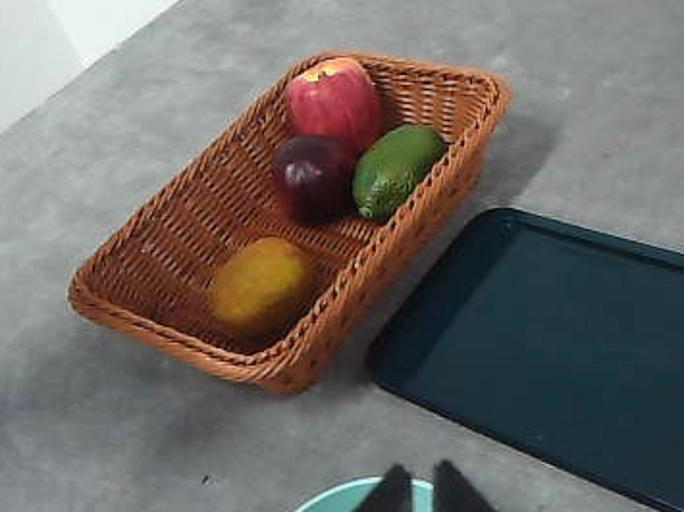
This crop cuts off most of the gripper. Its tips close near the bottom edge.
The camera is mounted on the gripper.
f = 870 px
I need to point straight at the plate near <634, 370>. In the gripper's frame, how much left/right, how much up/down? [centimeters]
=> Right by 12.2cm, then down by 15.1cm.
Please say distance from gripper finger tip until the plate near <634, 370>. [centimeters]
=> About 38.6cm.
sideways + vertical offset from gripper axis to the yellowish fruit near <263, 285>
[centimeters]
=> Left by 9.7cm, then down by 12.4cm.
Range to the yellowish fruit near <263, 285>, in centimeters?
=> About 54.0cm.
